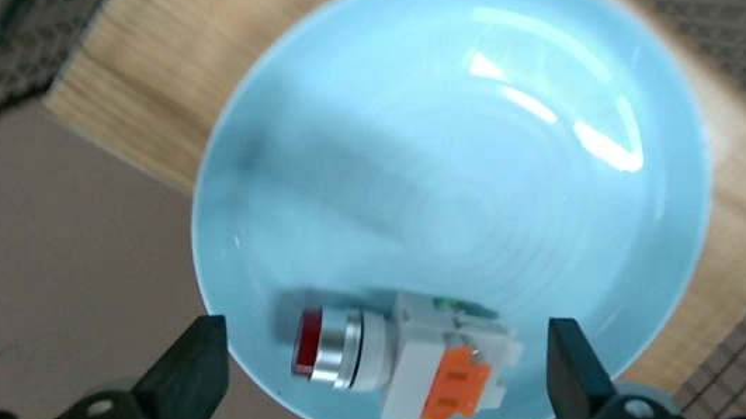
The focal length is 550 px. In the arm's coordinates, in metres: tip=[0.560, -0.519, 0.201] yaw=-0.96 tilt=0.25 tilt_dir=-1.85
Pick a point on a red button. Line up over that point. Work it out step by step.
Red button: at (396, 355)
Where the gripper would land: (373, 264)
Gap right in the picture ≈ 0.005 m
Gap up in the picture ≈ -0.027 m
Picture right, in the arm's axes = (cos(yaw), sin(yaw)) = (cos(-0.96), sin(-0.96)) = (0.574, -0.819)
Picture up, in the arm's axes = (-sin(yaw), cos(yaw)) = (0.819, 0.574)
Move = gap right * picture right + gap up * picture up = 0.005 * (0.574, -0.819) + (-0.027) * (0.819, 0.574) = (-0.019, -0.020) m
New position = tip + move = (0.560, -0.519) + (-0.019, -0.020) = (0.541, -0.539) m
Length of the move = sqrt((-0.019)^2 + (-0.020)^2) = 0.028 m
Lined up already (within 0.02 m)? 0.028 >= 0.02, so no
